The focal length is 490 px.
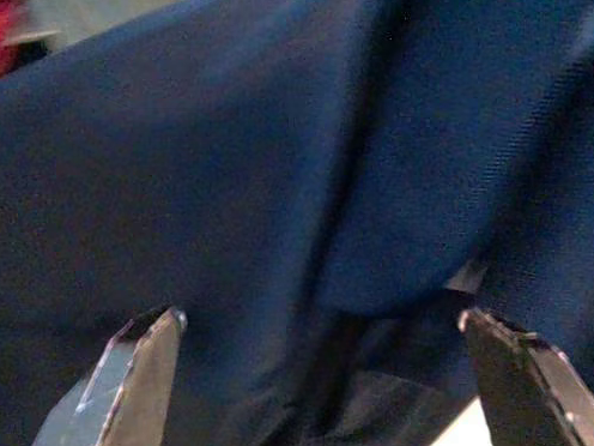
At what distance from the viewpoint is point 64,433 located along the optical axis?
0.07 m

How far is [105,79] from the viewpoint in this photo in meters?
0.10

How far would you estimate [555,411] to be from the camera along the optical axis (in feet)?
0.25

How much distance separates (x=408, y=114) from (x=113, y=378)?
0.235ft

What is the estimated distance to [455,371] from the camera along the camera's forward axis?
0.11 metres

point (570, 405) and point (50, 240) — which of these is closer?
point (570, 405)

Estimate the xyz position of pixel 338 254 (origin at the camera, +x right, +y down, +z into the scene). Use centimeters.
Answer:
(0.9, 0.7, 10.5)

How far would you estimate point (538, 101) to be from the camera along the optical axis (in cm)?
8.8

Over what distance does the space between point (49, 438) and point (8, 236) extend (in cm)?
5.7

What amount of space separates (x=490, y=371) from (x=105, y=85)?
0.10m

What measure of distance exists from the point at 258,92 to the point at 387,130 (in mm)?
27

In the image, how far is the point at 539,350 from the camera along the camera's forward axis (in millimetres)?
83

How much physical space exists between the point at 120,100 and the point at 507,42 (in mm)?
77

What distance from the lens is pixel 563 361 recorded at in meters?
0.08

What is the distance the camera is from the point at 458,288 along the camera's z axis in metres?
0.10

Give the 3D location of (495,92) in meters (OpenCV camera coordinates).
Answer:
(0.036, -0.023, 0.088)

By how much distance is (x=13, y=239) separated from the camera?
107 millimetres

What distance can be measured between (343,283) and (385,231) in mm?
15

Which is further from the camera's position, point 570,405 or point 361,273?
point 361,273

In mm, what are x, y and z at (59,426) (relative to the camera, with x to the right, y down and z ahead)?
(-34, 29, 69)
